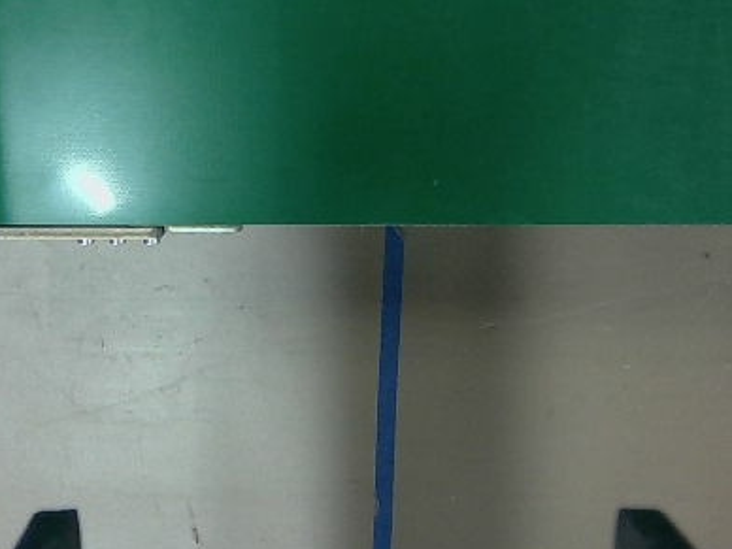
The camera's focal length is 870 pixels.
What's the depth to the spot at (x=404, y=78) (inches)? Approximately 14.3 inches
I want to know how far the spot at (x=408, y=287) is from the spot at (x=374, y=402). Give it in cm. Approximately 6.6 centimetres
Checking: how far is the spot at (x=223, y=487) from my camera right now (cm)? Approximately 47.9 centimetres
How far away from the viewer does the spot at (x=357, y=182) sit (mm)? Approximately 372 millimetres
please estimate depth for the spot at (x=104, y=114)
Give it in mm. Approximately 355 millimetres
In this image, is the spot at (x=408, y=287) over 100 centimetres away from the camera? No
